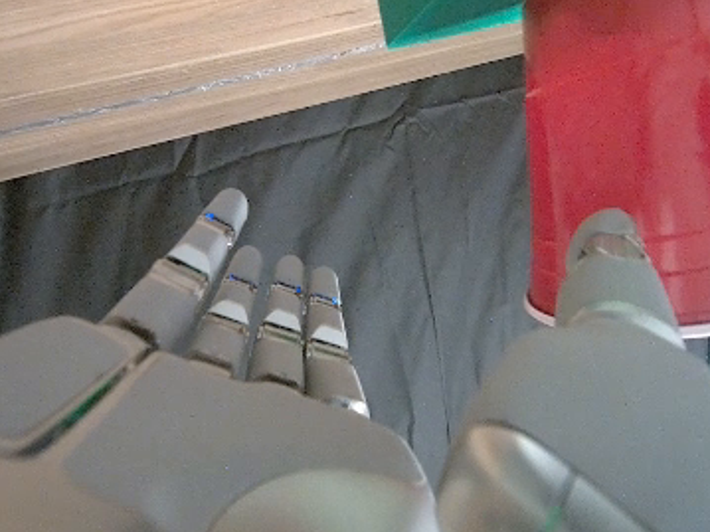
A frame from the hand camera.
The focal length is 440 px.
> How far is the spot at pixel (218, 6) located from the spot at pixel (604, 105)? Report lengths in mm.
261mm
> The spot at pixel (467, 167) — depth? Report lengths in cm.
89.4cm
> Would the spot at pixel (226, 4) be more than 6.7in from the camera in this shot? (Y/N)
Y
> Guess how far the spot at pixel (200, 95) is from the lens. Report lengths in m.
0.501m
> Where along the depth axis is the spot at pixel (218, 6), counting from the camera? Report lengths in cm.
30.4cm
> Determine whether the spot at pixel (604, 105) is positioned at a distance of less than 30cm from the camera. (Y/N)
Y
